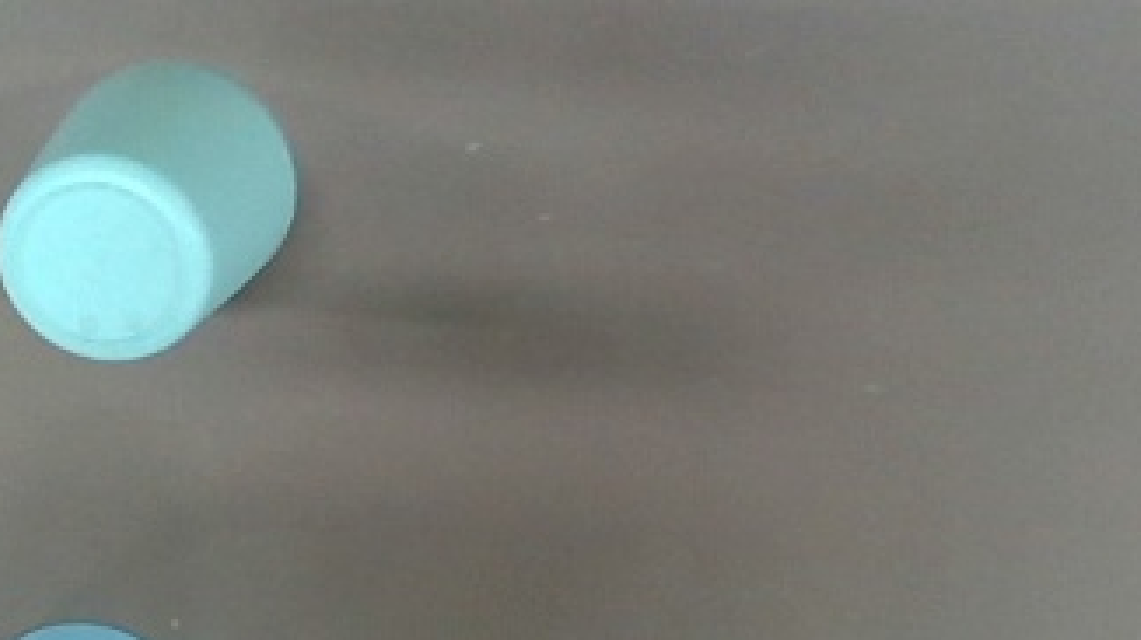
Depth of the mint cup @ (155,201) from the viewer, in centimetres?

Around 34.5 centimetres

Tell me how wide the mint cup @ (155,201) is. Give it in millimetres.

Around 63 millimetres

